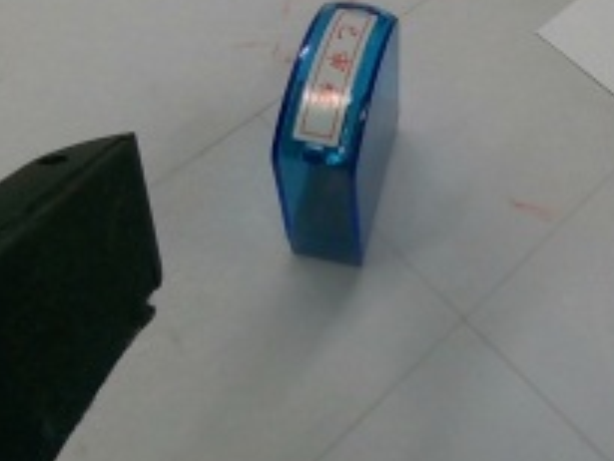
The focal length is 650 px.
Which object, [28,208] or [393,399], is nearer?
[28,208]

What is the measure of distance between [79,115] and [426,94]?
0.355 feet

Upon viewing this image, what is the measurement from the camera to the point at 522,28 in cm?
21.9

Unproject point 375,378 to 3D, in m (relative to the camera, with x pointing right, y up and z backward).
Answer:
(0.019, -0.039, -0.173)

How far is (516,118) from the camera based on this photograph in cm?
20.4

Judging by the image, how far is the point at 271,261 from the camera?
19.0cm

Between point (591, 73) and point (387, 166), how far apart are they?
0.262 ft

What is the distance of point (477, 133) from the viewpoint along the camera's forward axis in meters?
0.202

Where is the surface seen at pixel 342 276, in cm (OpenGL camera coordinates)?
(1.1, -1.3, -18.6)

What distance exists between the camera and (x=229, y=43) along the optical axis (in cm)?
22.5

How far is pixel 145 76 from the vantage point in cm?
22.1

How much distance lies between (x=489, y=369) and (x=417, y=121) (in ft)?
0.269

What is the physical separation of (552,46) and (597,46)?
0.016m

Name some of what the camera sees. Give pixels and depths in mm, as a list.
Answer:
- blue stamp [339,130]: 143 mm

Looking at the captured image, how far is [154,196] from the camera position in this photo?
0.202m

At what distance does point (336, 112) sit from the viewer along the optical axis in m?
0.144

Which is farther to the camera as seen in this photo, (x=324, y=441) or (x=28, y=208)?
(x=324, y=441)

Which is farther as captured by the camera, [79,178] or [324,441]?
[324,441]
